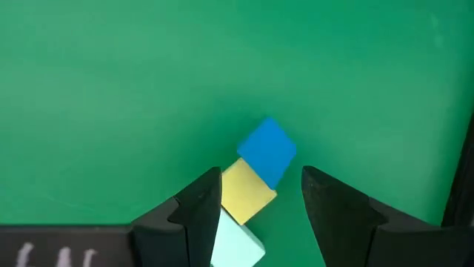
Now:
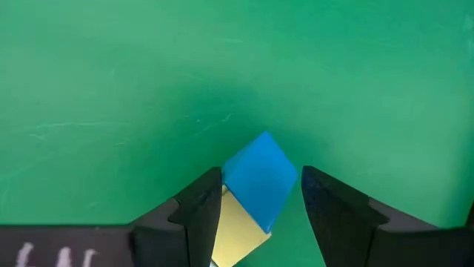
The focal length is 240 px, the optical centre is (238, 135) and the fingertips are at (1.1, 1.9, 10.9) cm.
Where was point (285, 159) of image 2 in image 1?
[287, 139]
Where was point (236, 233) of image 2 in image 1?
[247, 192]
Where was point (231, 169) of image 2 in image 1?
[242, 145]
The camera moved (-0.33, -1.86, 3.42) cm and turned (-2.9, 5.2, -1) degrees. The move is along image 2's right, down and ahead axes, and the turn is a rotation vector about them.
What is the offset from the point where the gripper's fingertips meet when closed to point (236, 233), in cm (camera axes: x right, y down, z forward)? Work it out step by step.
In image 1: (247, 192)
Lens distortion: small
Without the rotation = (247, 192) rotated by (2.9, -5.2, 1) degrees = (224, 179)
Parallax in y = 179 - 233 = -54 px
Pixels from centre = 179 - 135 = 44 px
Depth = (focal length * move down - pixels from centre * move ahead) / parallax = (240 * (-1.86) - 44 * 3.42) / (-54) = (-446.4 - 150.48) / (-54) = -596.88 / (-54) = 11.1 cm
Right of the camera = (x - centre x) * depth / focal length = (236 - 238) * 11.1 / 240 = -0.1 cm
Down from the camera = (y - centre y) * depth / focal length = (233 - 135) * 11.1 / 240 = 4.5 cm
From the fingertips = (right, down, depth) - fingertips = (-0.1, 4.5, 11.1) - (1.1, 1.9, 10.9) = (-1.2, 2.6, 0.2) cm
Is that point where the fingertips would close? no
